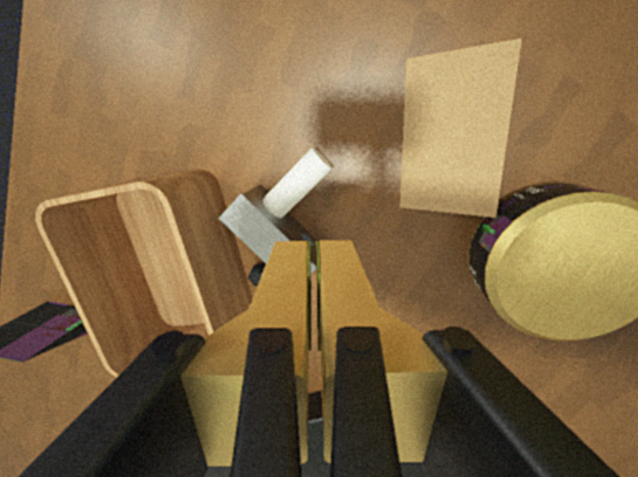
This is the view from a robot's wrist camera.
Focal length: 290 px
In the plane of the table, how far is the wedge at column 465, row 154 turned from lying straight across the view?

88 degrees.

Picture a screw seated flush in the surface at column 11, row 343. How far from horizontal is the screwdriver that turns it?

0 degrees.

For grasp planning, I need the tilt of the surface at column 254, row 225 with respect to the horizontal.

0 degrees.

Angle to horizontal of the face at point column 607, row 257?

0 degrees.

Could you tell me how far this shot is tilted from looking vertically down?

22 degrees.

